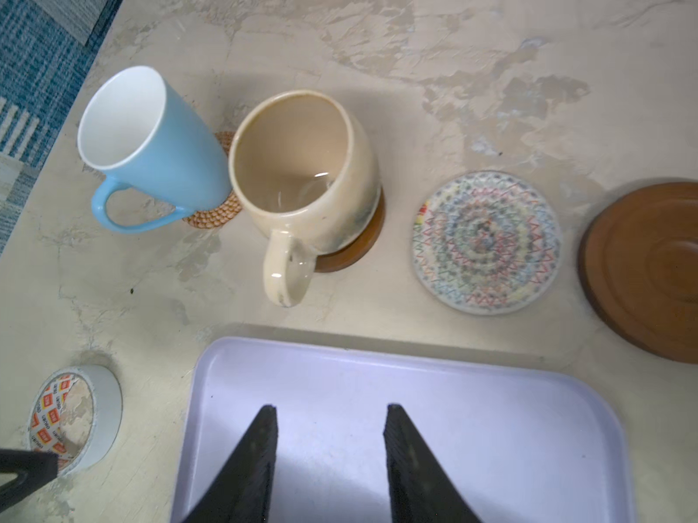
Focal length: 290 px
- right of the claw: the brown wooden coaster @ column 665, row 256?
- Yes
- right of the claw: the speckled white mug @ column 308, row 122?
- No
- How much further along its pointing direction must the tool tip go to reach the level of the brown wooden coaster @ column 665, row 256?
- 4 in
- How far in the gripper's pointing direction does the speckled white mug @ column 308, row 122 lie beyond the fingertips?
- 7 in
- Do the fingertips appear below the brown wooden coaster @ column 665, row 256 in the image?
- Yes
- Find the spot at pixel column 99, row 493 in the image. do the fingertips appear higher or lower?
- Higher
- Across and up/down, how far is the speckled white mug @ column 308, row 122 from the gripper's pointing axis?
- 1 in left / 3 in up
